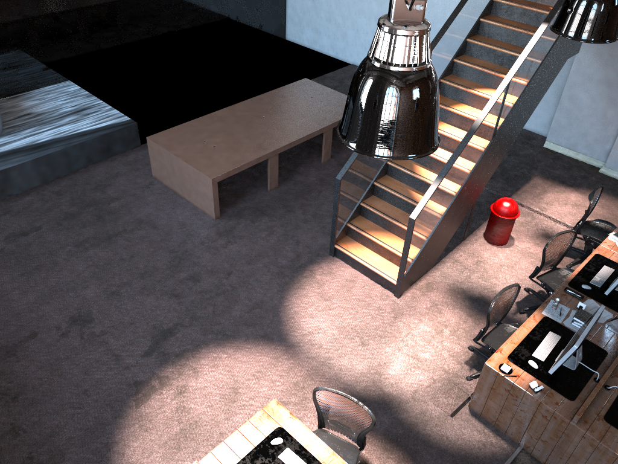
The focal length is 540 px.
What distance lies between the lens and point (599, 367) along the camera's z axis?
526 centimetres

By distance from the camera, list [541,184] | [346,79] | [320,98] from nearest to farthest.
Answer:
[541,184] → [320,98] → [346,79]

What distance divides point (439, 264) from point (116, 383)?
4.40 metres

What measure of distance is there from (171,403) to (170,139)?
440cm

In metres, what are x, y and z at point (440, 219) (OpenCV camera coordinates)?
(1.67, -0.16, 6.81)

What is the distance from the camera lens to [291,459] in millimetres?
4363

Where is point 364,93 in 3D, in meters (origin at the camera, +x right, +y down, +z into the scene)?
(0.21, -0.54, 2.08)

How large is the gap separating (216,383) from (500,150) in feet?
15.6

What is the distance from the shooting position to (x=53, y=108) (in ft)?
31.8

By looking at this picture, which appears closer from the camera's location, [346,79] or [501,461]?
[501,461]

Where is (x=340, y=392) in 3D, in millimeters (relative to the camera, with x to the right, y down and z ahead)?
(268, 1354, 4521)

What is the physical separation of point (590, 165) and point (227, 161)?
6.64 metres

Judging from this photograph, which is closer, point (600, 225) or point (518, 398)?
point (518, 398)

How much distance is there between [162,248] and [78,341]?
1785mm

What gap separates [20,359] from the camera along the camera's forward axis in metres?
5.93

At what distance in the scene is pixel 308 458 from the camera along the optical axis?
4385 millimetres

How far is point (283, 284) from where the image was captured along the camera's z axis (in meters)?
7.04

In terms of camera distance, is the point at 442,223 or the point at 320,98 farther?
the point at 320,98

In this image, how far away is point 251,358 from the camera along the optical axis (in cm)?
607

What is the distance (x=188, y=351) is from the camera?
6.11m

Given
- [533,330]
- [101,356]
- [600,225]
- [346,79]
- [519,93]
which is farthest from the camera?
[346,79]

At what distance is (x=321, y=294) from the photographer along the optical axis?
692cm

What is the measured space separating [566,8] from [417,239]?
3401 mm
